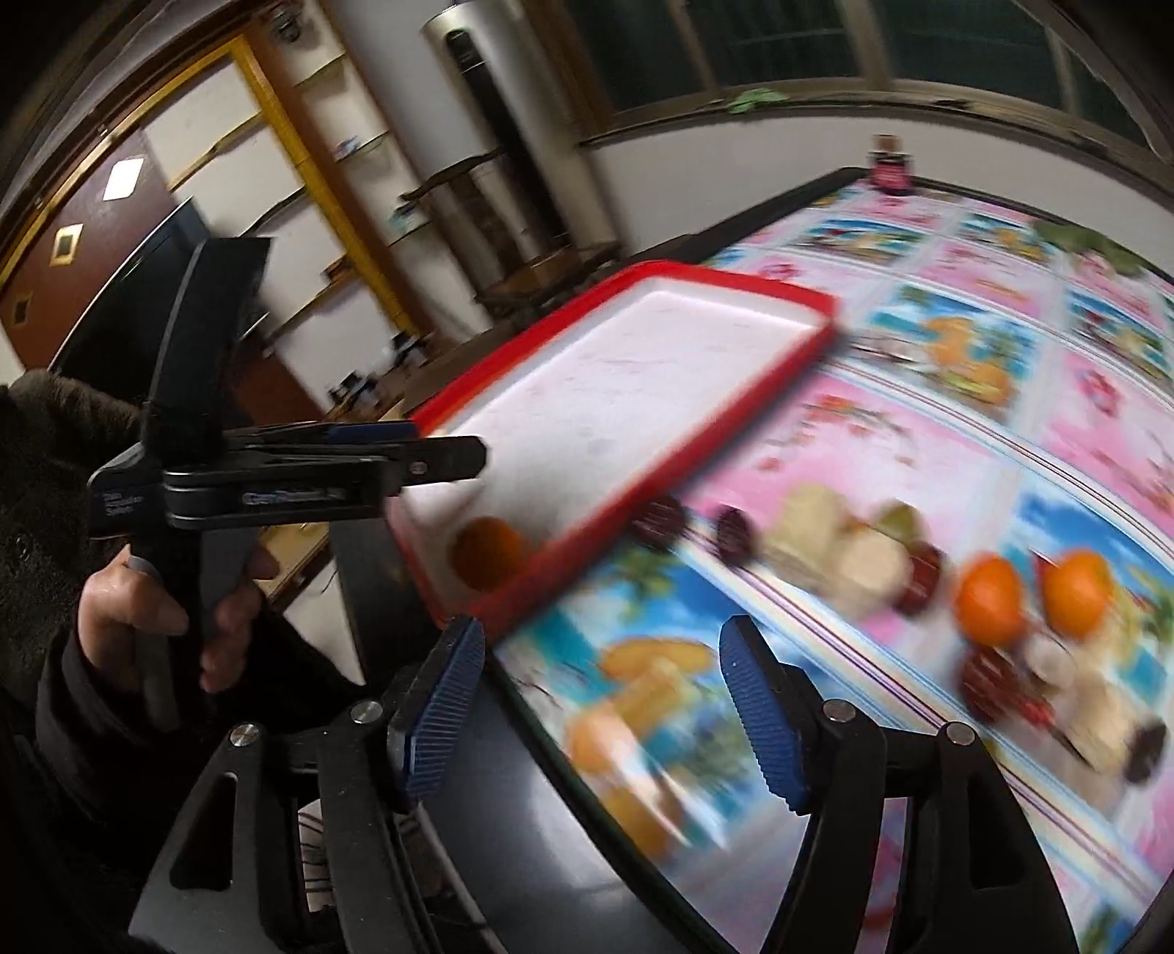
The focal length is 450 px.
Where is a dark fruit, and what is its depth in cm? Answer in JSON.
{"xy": [735, 534], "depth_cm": 18.2}
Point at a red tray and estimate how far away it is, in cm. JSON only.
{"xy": [605, 405], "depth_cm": 29.3}
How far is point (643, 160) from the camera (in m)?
1.479
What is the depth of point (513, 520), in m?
0.255
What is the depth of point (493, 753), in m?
0.170
